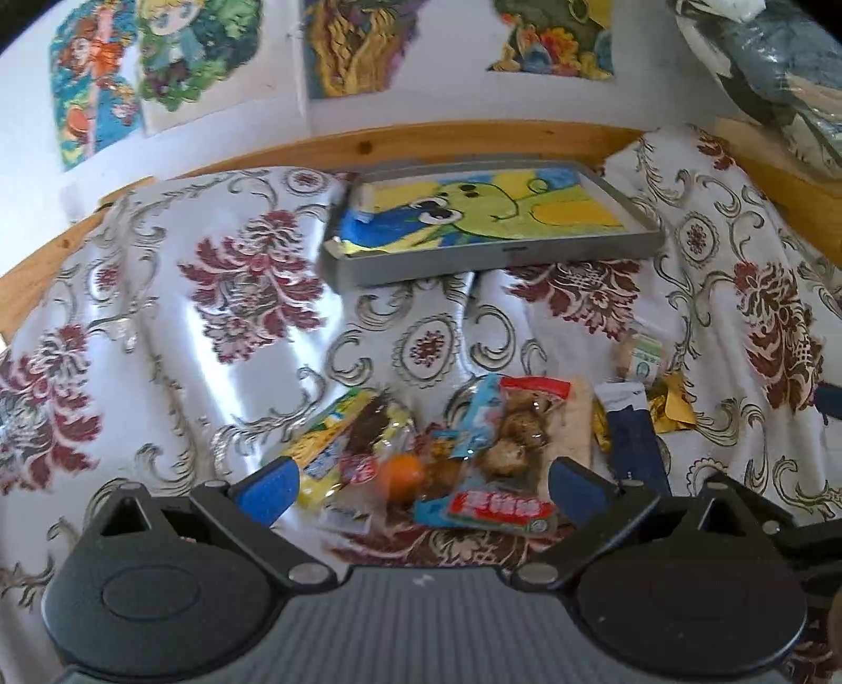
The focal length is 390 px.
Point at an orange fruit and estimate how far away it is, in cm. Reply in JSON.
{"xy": [401, 476], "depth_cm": 25.8}
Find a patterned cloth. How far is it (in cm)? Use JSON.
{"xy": [182, 345], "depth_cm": 28.8}
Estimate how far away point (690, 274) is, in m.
0.370
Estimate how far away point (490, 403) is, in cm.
29.8
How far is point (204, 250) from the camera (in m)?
0.355
